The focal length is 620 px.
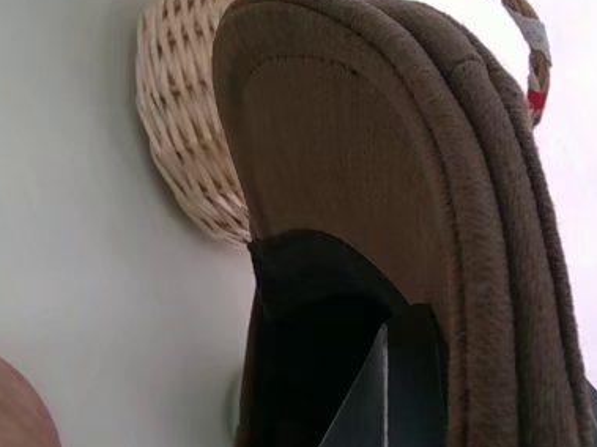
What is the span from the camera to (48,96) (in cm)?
34.6

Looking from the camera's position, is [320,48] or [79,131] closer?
[320,48]

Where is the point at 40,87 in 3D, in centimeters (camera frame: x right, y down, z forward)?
(-13.3, -7.0, 34.3)

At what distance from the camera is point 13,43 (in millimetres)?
332

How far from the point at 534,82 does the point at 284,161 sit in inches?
12.08

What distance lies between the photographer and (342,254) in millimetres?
134

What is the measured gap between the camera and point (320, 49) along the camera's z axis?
0.331ft

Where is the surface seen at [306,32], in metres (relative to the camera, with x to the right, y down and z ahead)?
(0.002, -0.030, 0.102)

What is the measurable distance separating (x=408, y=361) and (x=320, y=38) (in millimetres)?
53

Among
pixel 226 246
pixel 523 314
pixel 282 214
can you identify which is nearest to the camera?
pixel 523 314

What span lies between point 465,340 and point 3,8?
1.108 ft

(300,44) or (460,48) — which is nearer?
(460,48)

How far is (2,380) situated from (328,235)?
0.20 m

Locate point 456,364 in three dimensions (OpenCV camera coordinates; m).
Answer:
(0.015, 0.014, 0.059)

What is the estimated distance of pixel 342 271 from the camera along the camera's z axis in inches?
5.32

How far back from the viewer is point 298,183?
0.466 ft

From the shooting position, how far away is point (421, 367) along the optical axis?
2.76 inches

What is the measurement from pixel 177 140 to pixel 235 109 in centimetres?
24.8

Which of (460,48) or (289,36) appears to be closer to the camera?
(460,48)

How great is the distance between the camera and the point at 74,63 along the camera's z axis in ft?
1.21

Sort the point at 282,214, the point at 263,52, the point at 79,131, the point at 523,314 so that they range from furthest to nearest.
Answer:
1. the point at 79,131
2. the point at 282,214
3. the point at 263,52
4. the point at 523,314

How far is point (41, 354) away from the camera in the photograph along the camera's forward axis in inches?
12.15

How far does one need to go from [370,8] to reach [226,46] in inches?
2.33
